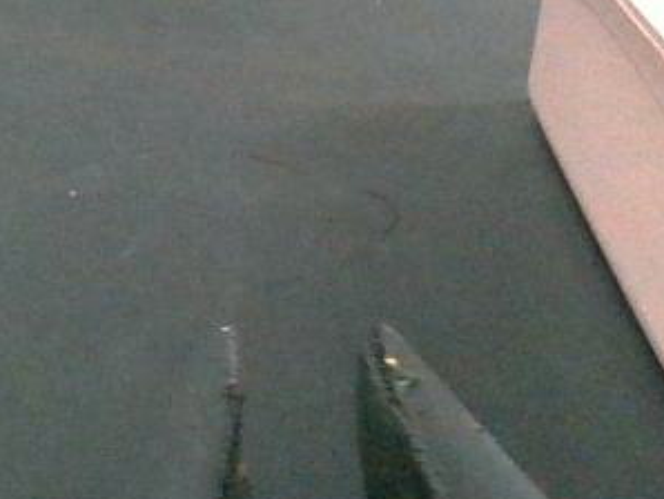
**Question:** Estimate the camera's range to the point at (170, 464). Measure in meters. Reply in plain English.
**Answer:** From the viewpoint of this photo, the point at (170, 464) is 0.077 meters away.

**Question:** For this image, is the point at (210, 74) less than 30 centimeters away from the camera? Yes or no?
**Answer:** No

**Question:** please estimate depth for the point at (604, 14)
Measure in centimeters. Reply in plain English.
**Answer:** Seen from the camera, the point at (604, 14) lies at a depth of 41.0 centimeters.

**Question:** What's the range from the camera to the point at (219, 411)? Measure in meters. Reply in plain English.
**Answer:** From where the picture was taken, the point at (219, 411) is about 0.084 meters away.

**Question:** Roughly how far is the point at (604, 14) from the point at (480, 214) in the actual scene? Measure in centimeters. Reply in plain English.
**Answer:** distance from the point at (604, 14) to the point at (480, 214) is roughly 12.2 centimeters

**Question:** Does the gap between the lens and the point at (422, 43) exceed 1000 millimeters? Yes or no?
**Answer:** No

